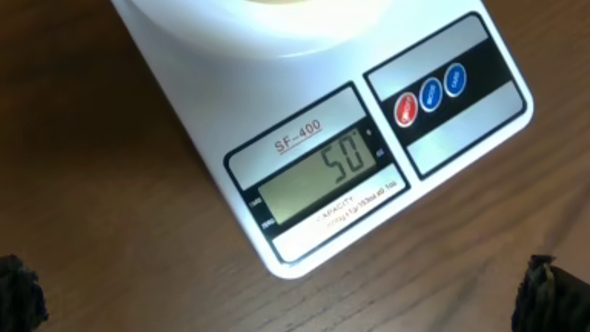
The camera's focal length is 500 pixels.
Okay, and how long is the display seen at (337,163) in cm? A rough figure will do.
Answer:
5 cm
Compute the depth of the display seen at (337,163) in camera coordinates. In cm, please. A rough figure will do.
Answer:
22 cm
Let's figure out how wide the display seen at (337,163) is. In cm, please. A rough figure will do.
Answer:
2 cm
